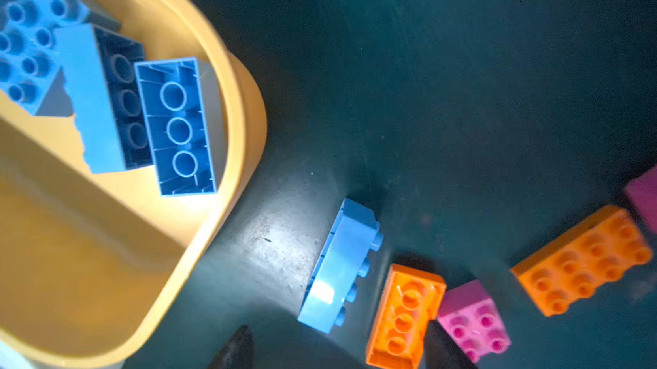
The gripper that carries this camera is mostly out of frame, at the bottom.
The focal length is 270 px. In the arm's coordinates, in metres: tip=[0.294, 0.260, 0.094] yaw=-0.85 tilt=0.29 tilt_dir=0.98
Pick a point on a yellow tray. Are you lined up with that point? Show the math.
Yellow tray: at (245, 132)
Spot straight below the gripper: (335, 273)
Error right in the image ~ -0.030 m
Error up in the image ~ 0.068 m
Image right, in the arm's axes = (cos(yaw), sin(yaw)) = (cos(-0.85), sin(-0.85)) = (0.660, -0.751)
Image up, in the arm's axes = (-sin(yaw), cos(yaw)) = (0.751, 0.660)
Move = error right * image right + error up * image up = -0.030 * (0.660, -0.751) + 0.068 * (0.751, 0.660) = (0.031, 0.067) m
Target = tip + move = (0.294, 0.260) + (0.031, 0.067) = (0.325, 0.327) m
Length of the move = sqrt(0.031**2 + 0.067**2) = 0.074 m
Lined up (within 0.02 m)? 0.074 >= 0.02, so no
